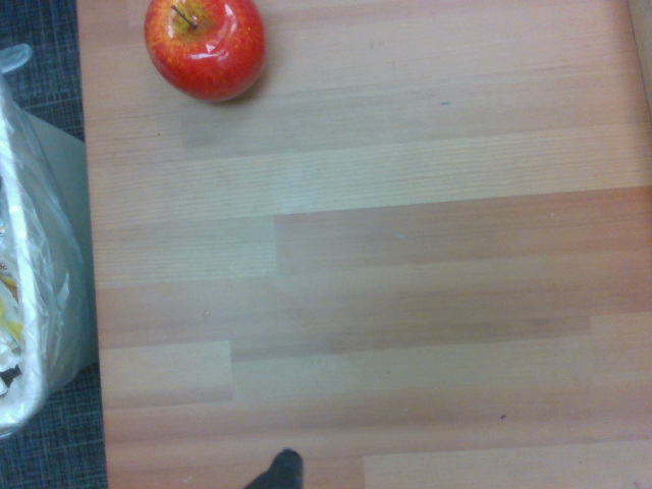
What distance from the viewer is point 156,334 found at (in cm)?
41.3

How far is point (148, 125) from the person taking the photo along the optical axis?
0.424 meters

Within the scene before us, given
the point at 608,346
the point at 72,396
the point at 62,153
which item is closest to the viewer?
the point at 608,346

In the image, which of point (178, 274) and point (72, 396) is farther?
point (72, 396)

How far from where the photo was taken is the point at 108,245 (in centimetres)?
41.8

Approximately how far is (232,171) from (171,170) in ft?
0.136

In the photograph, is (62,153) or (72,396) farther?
(72,396)

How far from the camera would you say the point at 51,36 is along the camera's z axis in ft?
3.233

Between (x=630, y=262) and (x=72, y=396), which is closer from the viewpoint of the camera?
(x=630, y=262)

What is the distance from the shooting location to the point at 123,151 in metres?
0.423

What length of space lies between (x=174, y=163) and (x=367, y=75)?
144 millimetres

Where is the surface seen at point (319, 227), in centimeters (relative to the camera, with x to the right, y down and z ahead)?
(-0.5, -0.7, 41.6)

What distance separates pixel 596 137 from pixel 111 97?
0.329 m

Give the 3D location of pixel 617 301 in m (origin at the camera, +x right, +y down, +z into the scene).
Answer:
(0.190, 0.041, 0.407)

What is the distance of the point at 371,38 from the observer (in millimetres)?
425

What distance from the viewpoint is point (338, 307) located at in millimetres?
411

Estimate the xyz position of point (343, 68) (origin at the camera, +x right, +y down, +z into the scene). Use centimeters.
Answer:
(1.1, -11.6, 42.3)

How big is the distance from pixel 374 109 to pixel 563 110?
0.415ft

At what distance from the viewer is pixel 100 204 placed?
42.1 cm

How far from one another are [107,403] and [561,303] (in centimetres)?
30.6

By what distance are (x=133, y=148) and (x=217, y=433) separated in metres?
0.199

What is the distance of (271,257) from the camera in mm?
415

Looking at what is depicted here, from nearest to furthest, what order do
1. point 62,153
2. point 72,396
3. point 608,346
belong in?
point 608,346 < point 62,153 < point 72,396
